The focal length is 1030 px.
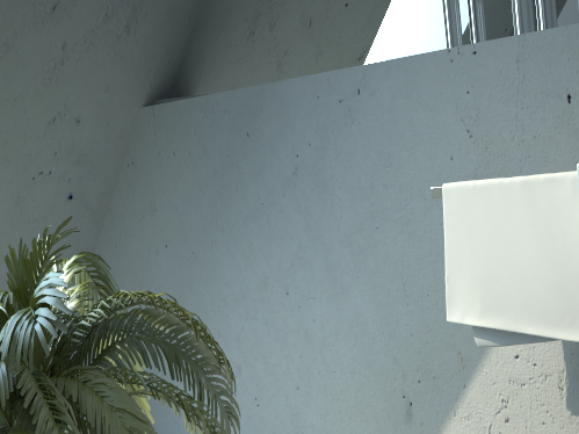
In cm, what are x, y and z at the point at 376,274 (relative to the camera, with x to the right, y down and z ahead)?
(26, 17, 302)

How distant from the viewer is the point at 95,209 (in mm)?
3743

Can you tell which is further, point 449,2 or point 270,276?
point 270,276

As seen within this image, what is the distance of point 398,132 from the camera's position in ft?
9.56

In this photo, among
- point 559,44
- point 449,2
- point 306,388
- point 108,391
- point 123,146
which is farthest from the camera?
point 123,146

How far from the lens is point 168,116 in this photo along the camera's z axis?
353 cm

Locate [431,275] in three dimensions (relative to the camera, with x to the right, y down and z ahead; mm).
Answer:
(399, 165, 2890)

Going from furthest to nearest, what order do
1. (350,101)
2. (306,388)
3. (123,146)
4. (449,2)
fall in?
(123,146) > (306,388) > (350,101) > (449,2)

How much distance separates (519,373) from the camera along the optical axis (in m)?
2.73

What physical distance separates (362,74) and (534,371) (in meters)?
0.97

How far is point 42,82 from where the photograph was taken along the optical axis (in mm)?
3234

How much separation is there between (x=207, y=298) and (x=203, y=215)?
29 cm

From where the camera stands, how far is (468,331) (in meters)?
2.83

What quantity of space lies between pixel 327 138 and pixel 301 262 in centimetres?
40

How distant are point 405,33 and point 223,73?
0.75m

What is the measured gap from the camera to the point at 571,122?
8.44ft

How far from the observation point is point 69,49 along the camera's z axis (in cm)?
323

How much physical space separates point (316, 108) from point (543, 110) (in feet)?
2.44

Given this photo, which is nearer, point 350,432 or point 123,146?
point 350,432

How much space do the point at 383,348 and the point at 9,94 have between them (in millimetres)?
1372

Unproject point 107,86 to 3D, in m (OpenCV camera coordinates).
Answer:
(-0.60, -0.43, 3.44)

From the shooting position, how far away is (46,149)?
341cm

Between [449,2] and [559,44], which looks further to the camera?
[449,2]
